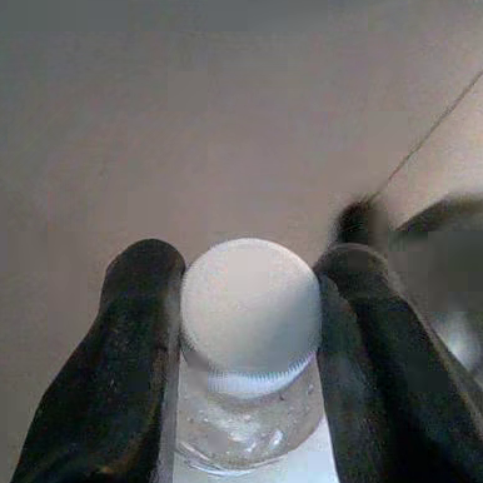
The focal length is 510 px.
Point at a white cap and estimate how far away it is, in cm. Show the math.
Pixel: (250, 307)
Edge pixels: (250, 239), (250, 397)
Size in the image = 397 − 239 = 158 px
Physical size ≈ 3.0 cm
Distance = focal length × physical size / size in the image = 510 × 3.0 / 158 = 9.7 cm
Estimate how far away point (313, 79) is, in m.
0.600
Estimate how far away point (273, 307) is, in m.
0.093
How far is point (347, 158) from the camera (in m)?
0.608
